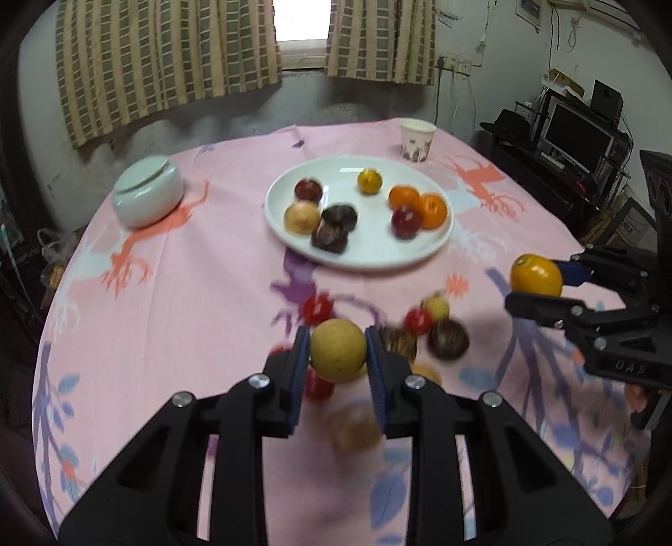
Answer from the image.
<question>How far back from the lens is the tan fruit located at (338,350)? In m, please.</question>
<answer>Approximately 0.104m.</answer>
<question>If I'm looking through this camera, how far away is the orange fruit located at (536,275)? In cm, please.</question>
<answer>Approximately 11.9cm.</answer>
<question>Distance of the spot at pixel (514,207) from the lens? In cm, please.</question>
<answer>Approximately 37.4cm.</answer>
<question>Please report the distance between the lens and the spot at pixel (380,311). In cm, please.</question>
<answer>Approximately 25.5cm.</answer>
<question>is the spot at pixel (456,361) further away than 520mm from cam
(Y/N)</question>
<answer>N.</answer>
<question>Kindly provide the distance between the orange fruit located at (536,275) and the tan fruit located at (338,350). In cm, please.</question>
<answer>Approximately 12.3cm.</answer>
